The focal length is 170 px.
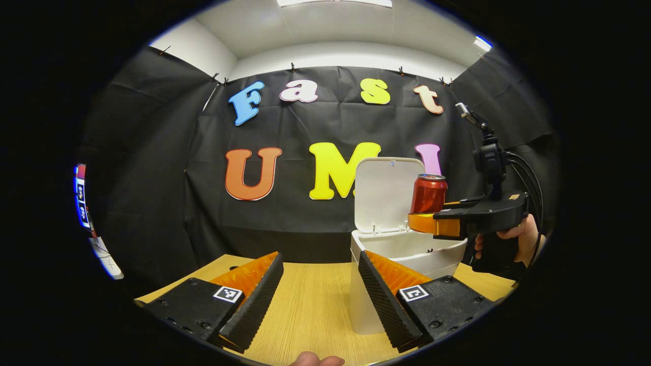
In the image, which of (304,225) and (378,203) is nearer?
(378,203)

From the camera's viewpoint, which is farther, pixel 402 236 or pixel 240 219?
pixel 240 219

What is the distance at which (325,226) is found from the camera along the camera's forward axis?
0.667 meters

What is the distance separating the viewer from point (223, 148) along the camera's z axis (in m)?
0.696

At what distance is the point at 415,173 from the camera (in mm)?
344

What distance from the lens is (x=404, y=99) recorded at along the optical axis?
75.4 cm

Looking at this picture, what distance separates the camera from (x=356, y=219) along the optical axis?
363mm

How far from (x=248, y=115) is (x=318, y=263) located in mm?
927

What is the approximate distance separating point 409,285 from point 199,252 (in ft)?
3.083

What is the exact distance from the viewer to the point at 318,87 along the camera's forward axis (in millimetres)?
765

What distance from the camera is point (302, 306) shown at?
0.337 meters

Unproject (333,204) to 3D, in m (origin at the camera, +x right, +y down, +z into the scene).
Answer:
(0.041, 0.086, 0.688)

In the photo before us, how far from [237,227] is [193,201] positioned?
0.294 m

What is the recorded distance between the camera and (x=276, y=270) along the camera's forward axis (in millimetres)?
117

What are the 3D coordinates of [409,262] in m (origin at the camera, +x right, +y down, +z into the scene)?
(0.113, 0.113, 0.172)

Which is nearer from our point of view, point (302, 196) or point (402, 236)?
point (402, 236)

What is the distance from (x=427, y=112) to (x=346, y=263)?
3.410 feet

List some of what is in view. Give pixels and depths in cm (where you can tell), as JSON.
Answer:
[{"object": "can", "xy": [428, 194]}, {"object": "bin", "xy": [407, 248], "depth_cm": 33.5}, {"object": "wooden table", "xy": [310, 309], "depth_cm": 32.4}]
